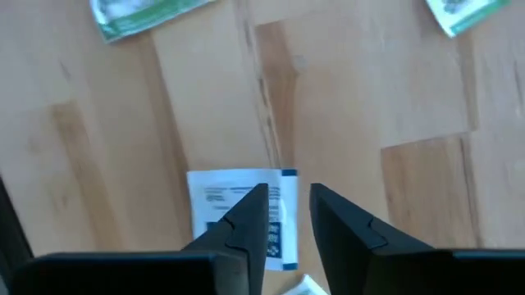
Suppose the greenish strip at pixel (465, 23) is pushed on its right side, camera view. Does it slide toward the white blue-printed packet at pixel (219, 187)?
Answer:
yes
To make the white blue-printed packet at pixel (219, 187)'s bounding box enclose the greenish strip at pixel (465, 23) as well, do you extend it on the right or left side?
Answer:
right
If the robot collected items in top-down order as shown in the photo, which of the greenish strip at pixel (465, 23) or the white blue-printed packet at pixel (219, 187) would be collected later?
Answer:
the white blue-printed packet
